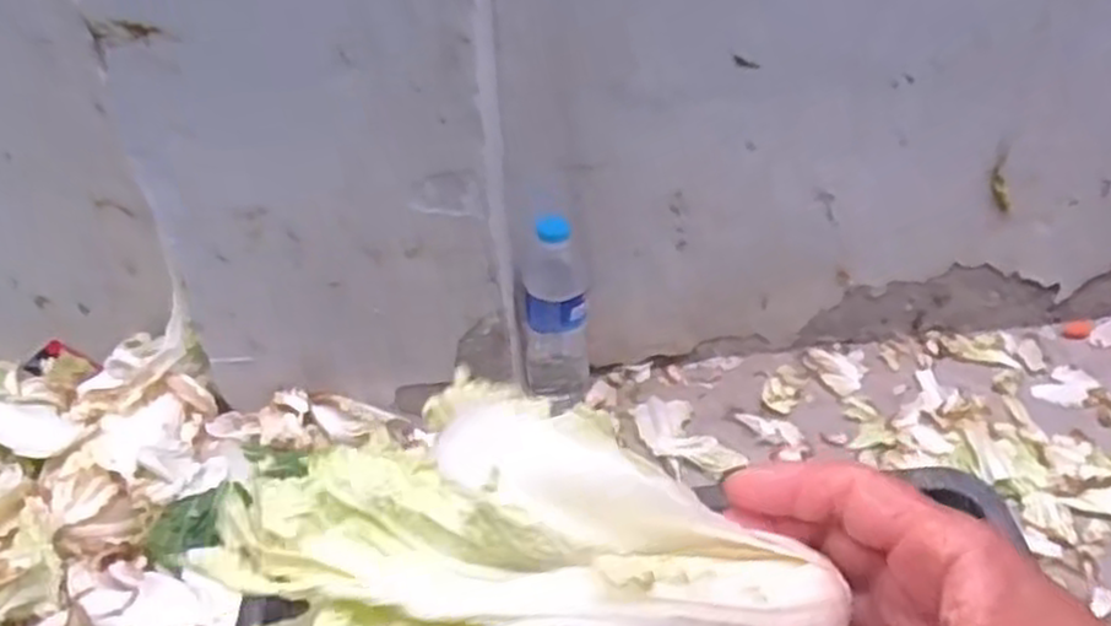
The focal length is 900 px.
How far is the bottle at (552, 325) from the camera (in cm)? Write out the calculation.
Opposite edges: (549, 213), (557, 413)
Actual span ≈ 20.1 cm
Span in pixels = √((557 - 549)² + (413 - 213)²) = 200 px
Distance from the camera = focal length · actual span / span in pixels = 900 · 20.1 / 200 = 90.5 cm
